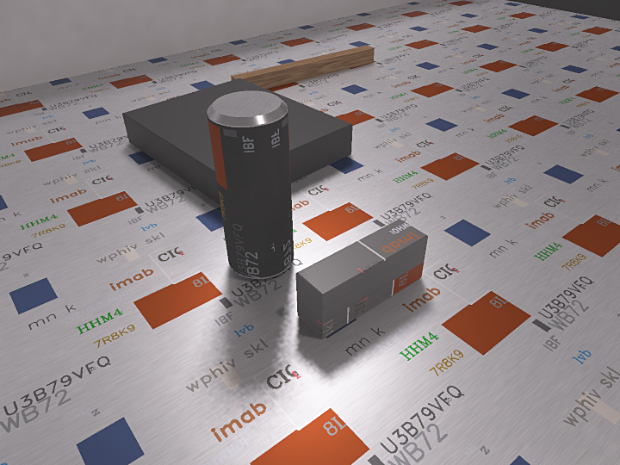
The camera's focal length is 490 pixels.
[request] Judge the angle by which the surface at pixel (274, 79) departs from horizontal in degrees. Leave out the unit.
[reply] 90
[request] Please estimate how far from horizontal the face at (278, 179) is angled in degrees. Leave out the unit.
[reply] 90
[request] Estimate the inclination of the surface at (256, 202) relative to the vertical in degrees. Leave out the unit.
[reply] 0
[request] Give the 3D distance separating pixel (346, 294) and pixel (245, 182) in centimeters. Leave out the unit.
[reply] 10.0
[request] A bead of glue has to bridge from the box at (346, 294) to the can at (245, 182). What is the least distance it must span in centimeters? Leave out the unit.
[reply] 4.1
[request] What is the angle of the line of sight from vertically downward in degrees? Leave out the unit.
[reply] 53
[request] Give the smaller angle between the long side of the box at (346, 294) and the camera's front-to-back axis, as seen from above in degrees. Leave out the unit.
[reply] 52
